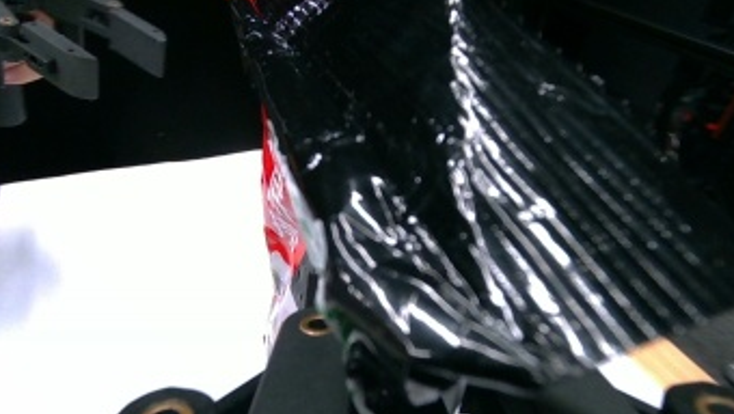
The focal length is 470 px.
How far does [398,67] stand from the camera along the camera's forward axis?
73mm

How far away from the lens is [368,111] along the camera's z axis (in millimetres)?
72

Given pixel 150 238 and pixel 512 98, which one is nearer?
pixel 512 98

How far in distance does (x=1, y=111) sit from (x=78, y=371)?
194mm

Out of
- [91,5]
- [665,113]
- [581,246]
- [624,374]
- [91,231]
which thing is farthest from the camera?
[665,113]

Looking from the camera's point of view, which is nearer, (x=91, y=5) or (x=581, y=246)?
(x=581, y=246)

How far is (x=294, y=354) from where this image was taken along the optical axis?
2.86 inches

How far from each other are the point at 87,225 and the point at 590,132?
51.3cm

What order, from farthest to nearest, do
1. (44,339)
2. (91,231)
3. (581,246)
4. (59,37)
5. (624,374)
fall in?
1. (91,231)
2. (624,374)
3. (44,339)
4. (59,37)
5. (581,246)

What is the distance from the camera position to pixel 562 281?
5.4 cm

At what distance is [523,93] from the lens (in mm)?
67

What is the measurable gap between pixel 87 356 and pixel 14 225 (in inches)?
7.77

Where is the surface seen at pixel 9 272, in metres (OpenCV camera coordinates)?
(-0.322, 0.059, 0.407)

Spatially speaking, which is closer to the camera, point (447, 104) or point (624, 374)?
point (447, 104)

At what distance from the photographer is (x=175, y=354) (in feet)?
1.191

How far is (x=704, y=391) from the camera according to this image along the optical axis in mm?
64

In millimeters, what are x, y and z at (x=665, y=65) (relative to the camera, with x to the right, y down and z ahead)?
(953, -451, 1533)

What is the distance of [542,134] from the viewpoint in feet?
0.208

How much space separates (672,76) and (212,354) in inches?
66.84

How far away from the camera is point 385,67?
2.90 inches

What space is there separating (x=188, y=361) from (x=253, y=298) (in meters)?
0.080

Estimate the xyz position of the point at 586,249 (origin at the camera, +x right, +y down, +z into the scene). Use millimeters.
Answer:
(25, 5, 55)

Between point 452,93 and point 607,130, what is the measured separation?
0.069ft
